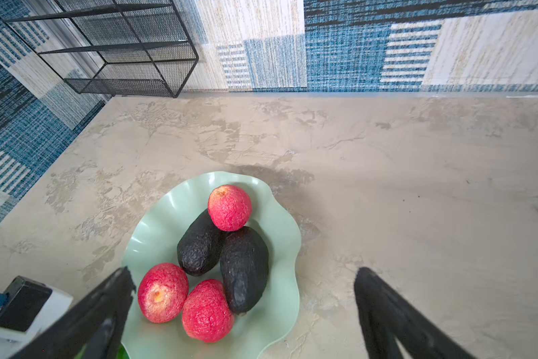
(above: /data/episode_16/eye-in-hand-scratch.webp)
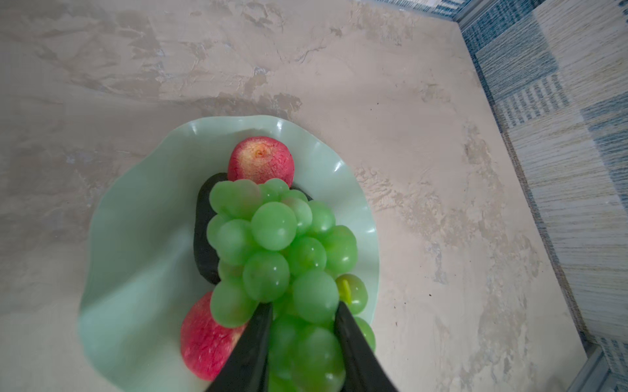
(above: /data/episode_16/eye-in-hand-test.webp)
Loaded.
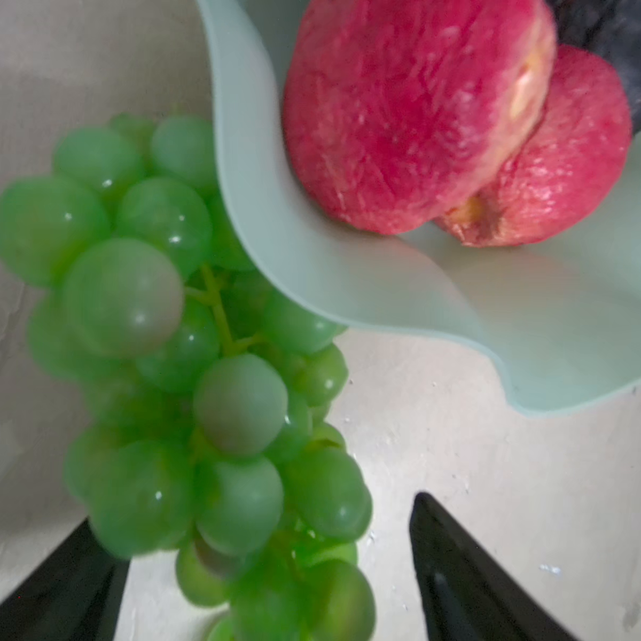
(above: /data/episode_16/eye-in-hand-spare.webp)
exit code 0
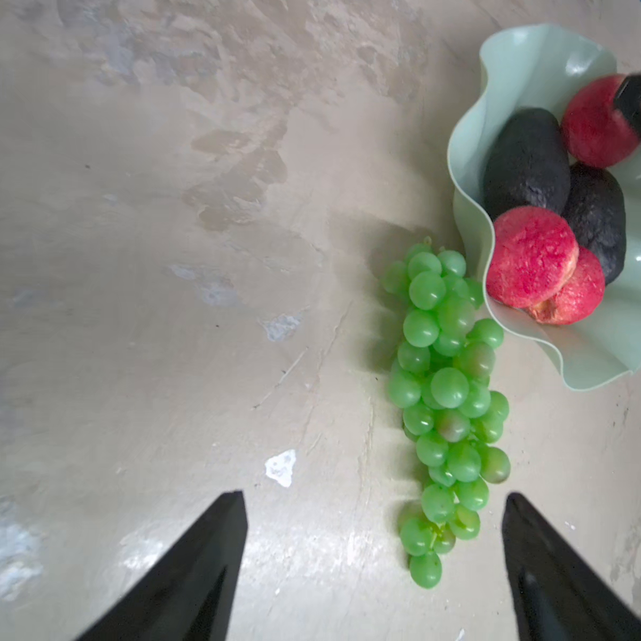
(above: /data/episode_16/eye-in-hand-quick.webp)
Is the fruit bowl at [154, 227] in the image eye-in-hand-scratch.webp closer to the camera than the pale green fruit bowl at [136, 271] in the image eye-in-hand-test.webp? No
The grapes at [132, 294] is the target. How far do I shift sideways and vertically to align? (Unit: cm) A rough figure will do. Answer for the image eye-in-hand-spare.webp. 2 cm to the left, 6 cm up
